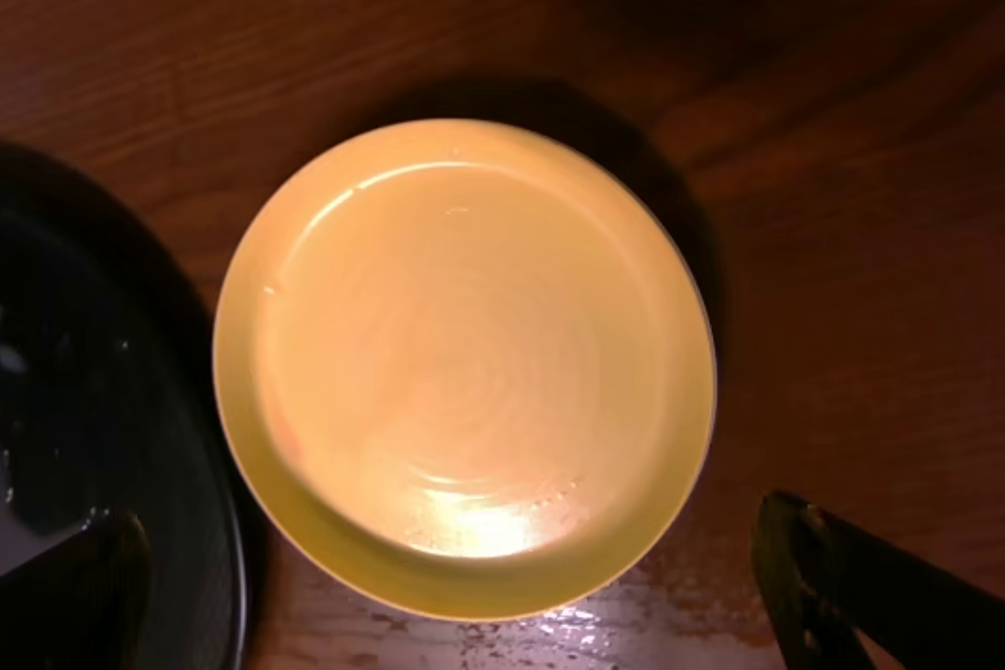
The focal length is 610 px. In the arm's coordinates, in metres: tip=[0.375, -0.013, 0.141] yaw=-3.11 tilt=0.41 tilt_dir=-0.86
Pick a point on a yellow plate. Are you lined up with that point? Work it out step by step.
Yellow plate: at (465, 356)
Going straight down, the gripper lands at: (534, 380)
Offset right in the picture ~ -0.027 m
Offset up in the picture ~ 0.008 m
Picture right, in the arm's axes = (cos(yaw), sin(yaw)) = (cos(-3.11), sin(-3.11)) = (-1.000, -0.032)
Picture up, in the arm's axes = (-sin(yaw), cos(yaw)) = (0.032, -1.000)
Move = offset right * picture right + offset up * picture up = -0.027 * (-1.000, -0.032) + 0.008 * (0.032, -1.000) = (0.027, -0.007) m
Target = tip + move = (0.375, -0.013) + (0.027, -0.007) = (0.402, -0.020) m
Distance to move = sqrt(0.027**2 + (-0.007)**2) = 0.028 m
Lined up (within 0.02 m)? 0.028 >= 0.02, so no
